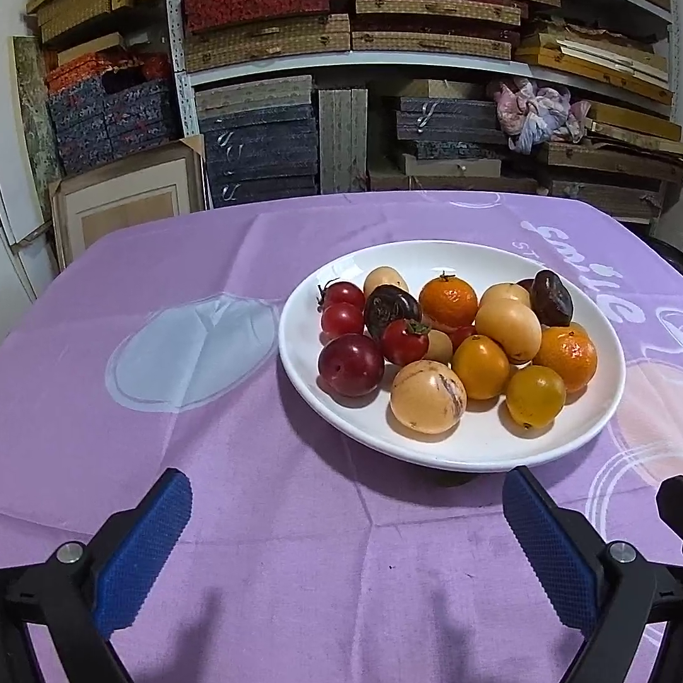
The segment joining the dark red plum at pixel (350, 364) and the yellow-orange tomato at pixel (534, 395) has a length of 113 mm.
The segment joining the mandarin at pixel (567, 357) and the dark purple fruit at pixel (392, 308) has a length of 124 mm.
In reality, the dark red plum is 41 mm wide.
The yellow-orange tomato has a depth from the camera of 210 mm.
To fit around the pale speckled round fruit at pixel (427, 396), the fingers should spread 46 mm.
